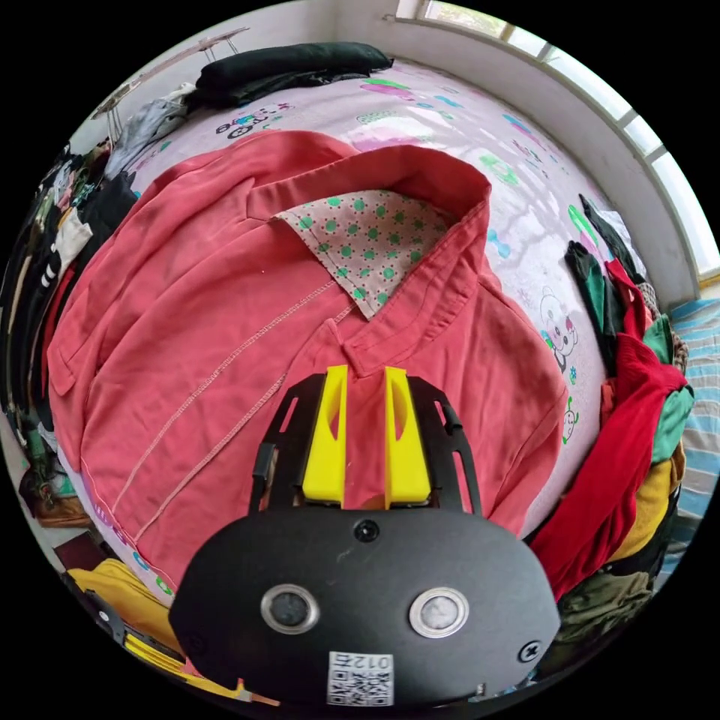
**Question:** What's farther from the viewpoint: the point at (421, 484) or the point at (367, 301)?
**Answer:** The point at (367, 301)

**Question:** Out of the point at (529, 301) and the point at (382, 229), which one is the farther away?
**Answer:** The point at (529, 301)

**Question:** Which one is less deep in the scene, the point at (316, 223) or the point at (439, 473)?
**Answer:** The point at (439, 473)

